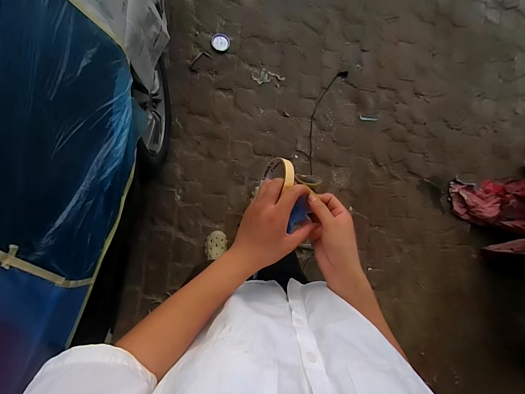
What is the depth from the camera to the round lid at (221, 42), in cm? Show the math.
Edge pixels: (210, 43), (230, 43)
Real size across the line of sight ≈ 10.6 cm
Size in pixels = 230 - 210 = 20 px
Focal length ≈ 260 px
Depth = focal length · real size / size in pixels = 260 · 10.6 / 20 = 137.8 cm
